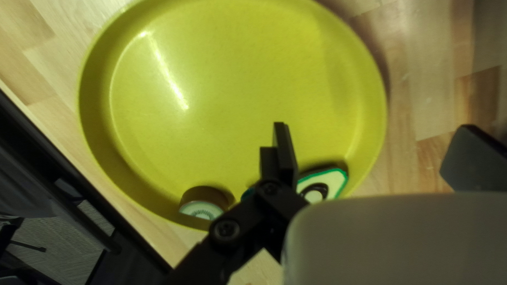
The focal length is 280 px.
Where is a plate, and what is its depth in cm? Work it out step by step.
Location: (211, 69)
Opposite edges: (80, 115), (386, 115)
Span in the image = 386 - 80 = 306 px
Actual span ≈ 24.6 cm
Distance from the camera = focal length · actual span / span in the image = 280 · 24.6 / 306 = 22.5 cm
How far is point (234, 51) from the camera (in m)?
0.22
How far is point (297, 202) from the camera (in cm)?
9.5
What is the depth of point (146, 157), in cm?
27.5
